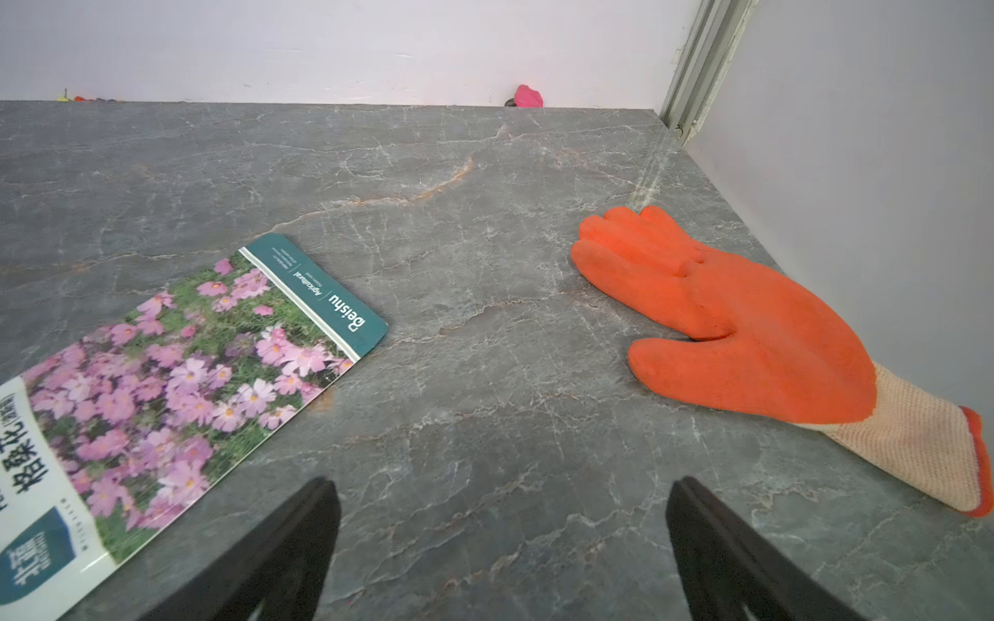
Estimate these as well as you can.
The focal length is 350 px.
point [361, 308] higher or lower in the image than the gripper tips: Higher.
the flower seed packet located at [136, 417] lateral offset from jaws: Left 16.2 cm.
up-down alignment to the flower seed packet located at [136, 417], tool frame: Down 2.4 cm.
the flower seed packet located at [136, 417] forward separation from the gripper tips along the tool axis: 5.2 cm.
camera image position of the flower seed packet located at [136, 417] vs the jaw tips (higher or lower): Higher.
